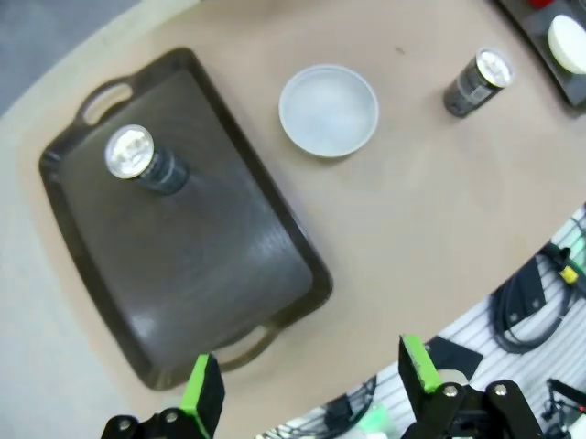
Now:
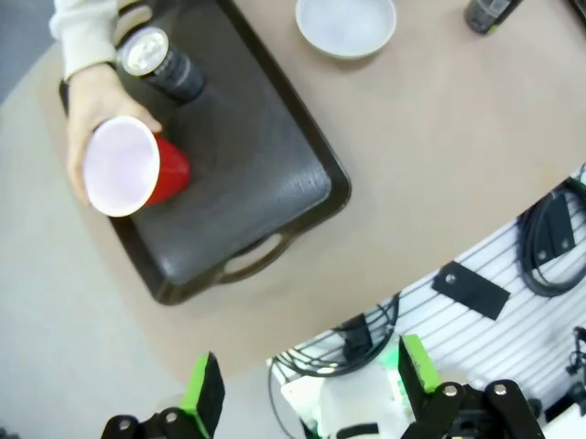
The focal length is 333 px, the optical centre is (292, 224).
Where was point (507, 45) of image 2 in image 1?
[484, 126]
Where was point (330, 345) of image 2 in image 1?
[311, 415]
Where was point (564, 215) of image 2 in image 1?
[535, 276]
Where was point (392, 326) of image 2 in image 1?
[371, 396]
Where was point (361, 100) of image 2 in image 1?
[341, 194]
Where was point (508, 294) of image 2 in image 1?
[481, 355]
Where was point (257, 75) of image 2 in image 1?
[240, 168]
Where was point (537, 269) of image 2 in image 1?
[509, 330]
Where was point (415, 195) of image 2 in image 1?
[393, 284]
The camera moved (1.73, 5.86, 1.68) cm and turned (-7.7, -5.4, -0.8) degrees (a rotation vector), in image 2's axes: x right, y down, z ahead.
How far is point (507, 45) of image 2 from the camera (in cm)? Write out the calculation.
Match in image 1: (484, 126)
Lens distortion: too large to triangulate
Depth ≈ 33.9 cm
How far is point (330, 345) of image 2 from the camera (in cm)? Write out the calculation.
Match in image 1: (311, 415)
Lens distortion: too large to triangulate
Depth ≈ 51.7 cm
